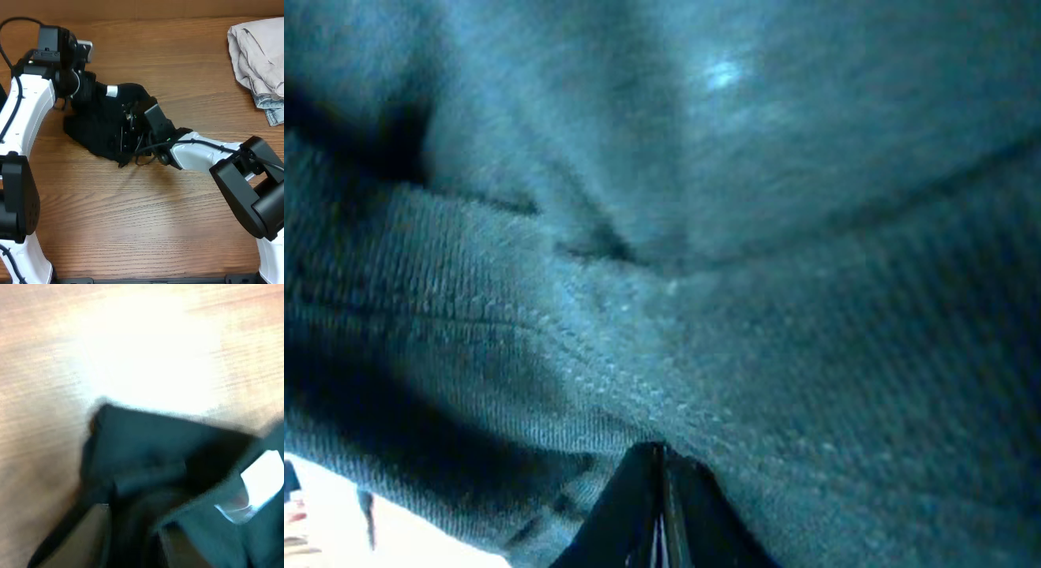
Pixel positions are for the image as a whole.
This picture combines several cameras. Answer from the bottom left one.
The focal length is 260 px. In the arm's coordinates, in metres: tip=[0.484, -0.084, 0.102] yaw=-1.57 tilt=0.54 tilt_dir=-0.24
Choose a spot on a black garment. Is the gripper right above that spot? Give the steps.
Black garment: pixel (171, 454)
Where the gripper would land: (111, 479)
Gap right in the image ≈ 0.044 m
Gap up in the image ≈ 0.020 m
Image right, in the arm's axes = (cos(yaw), sin(yaw)) = (cos(-1.57), sin(-1.57)) = (0.001, -1.000)
Image up, in the arm's axes = (-sin(yaw), cos(yaw)) = (1.000, 0.001)
Move = gap right × image right + gap up × image up = 0.044 × (0.001, -1.000) + 0.020 × (1.000, 0.001) = (0.020, -0.044) m
Target = tip + move = (0.484, -0.084) + (0.020, -0.044) = (0.504, -0.128) m
Distance to move = √(0.020² + (-0.044)²) = 0.048 m
Lined up (within 0.02 m)? 0.048 ≥ 0.02, so no
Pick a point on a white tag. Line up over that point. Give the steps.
White tag: pixel (264, 476)
Where the gripper would land: (111, 479)
Gap right in the image ≈ 0.097 m
Gap up in the image ≈ 0.007 m
Image right, in the arm's axes = (cos(yaw), sin(yaw)) = (cos(-1.57), sin(-1.57)) = (0.001, -1.000)
Image up, in the arm's axes = (-sin(yaw), cos(yaw)) = (1.000, 0.001)
Move = gap right × image right + gap up × image up = 0.097 × (0.001, -1.000) + 0.007 × (1.000, 0.001) = (0.007, -0.097) m
Target = tip + move = (0.484, -0.084) + (0.007, -0.097) = (0.491, -0.181) m
Distance to move = √(0.007² + (-0.097)²) = 0.097 m
Lined up already (within 0.02 m)? 0.097 ≥ 0.02, so no
